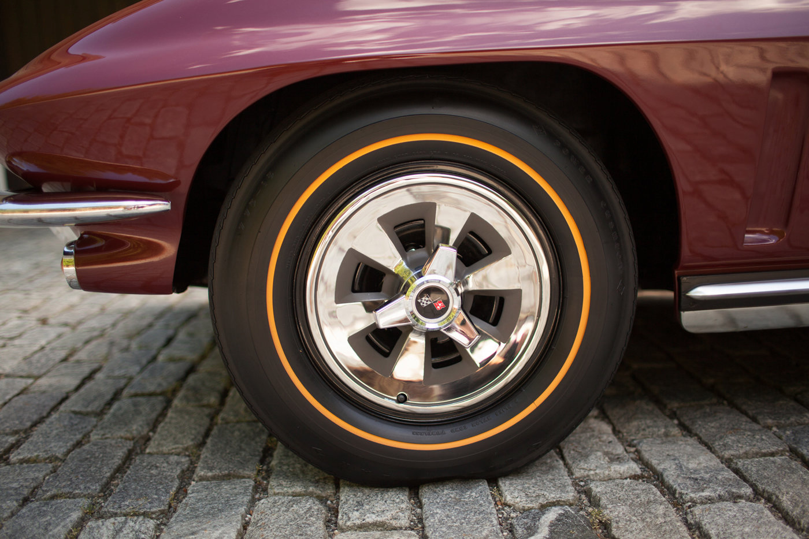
the wheel rim lip depth (from camera): 103.7cm
depth at the stone paver seen at <691, 471>: 105.8cm
point-to-point distance the wheel rim lip seen at <528, 335>–the tire seen at <439, 319>: 14.8cm
the stone paver seen at <691, 471> / the chrome wheel seen at <429, 293> distance: 52.6cm
sensor-to-pixel <311, 286> distance: 100.4cm
3D distance between the wheel center cap seen at <432, 303> and pixel <578, 194>: 28.3cm
measured depth of pixel <486, 373>: 104.5cm
the chrome wheel seen at <429, 293> z-depth: 101.9cm
